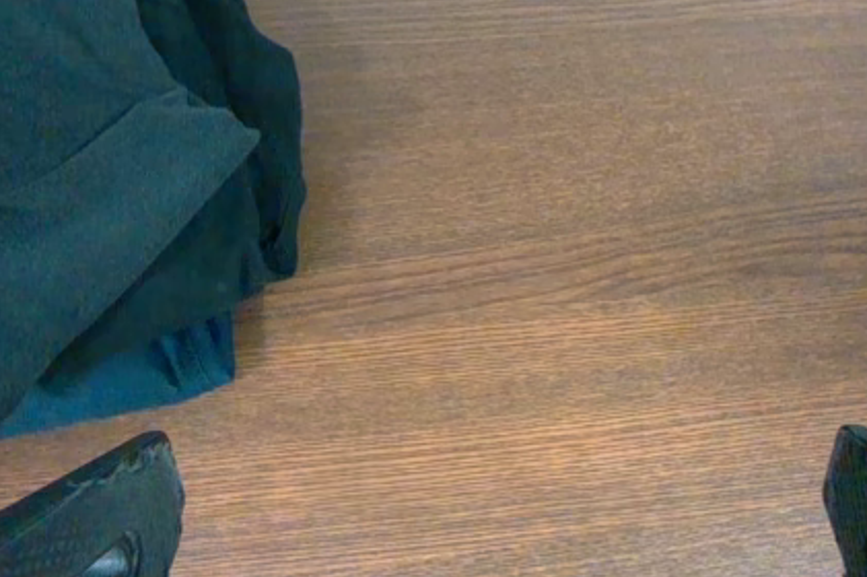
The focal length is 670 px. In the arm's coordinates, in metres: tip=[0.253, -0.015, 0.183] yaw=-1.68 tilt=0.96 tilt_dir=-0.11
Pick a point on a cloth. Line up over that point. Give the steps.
Cloth: pixel (42, 159)
Spot straight below the gripper: (501, 550)
Error right in the picture: about -0.174 m
Error up in the picture: about 0.126 m
Picture right, in the arm's axes = (cos(yaw), sin(yaw)) = (cos(-1.68), sin(-1.68)) = (-0.109, -0.994)
Picture up, in the arm's axes = (-sin(yaw), cos(yaw)) = (0.994, -0.109)
Move = error right * picture right + error up * picture up = -0.174 * (-0.109, -0.994) + 0.126 * (0.994, -0.109) = (0.144, 0.159) m
Goal = tip + move = (0.253, -0.015) + (0.144, 0.159) = (0.397, 0.144) m
Length of the move = sqrt(0.144^2 + 0.159^2) = 0.215 m
Lined up before the move (within 0.02 m)? 0.215 >= 0.02, so no
